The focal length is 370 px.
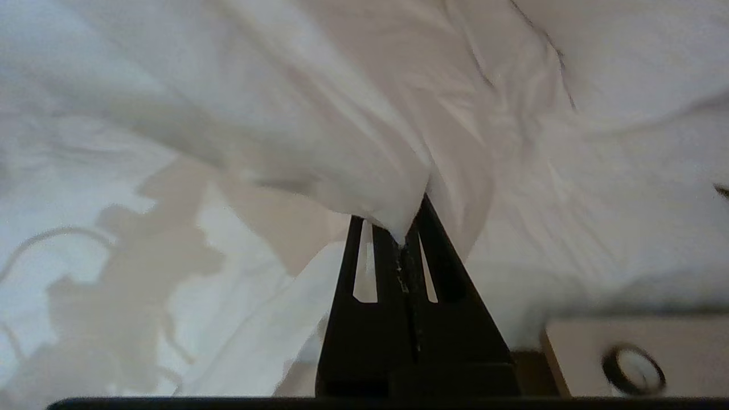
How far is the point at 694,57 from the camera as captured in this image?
0.446 metres

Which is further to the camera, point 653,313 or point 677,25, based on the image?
point 653,313

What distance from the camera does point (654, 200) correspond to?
0.530m

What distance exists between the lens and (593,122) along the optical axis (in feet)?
1.592

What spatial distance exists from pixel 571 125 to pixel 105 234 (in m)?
0.588

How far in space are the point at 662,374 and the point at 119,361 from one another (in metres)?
0.621

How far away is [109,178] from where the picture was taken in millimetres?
414

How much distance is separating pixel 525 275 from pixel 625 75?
28.7 centimetres

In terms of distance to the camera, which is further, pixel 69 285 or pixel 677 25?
pixel 677 25

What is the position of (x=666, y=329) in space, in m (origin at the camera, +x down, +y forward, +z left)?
(0.162, 0.481, -0.402)

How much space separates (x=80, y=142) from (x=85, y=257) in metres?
0.152

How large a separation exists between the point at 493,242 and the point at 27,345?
0.539 metres

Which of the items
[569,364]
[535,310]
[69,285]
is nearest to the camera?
[69,285]

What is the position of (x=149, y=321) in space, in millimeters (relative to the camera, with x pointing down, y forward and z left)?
(118, 377, 222)

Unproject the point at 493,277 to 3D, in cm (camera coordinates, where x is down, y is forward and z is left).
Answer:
(9.0, 47.3, -16.6)

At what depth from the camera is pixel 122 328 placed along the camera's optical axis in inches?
15.06

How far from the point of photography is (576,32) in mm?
495

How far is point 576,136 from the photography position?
1.625ft

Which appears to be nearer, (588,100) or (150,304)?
(150,304)

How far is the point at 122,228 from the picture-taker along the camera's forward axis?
394 millimetres

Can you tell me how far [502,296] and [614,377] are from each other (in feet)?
0.494

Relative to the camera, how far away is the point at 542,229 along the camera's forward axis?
1.580 feet

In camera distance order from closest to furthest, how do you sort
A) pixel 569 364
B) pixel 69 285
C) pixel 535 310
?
pixel 69 285, pixel 569 364, pixel 535 310
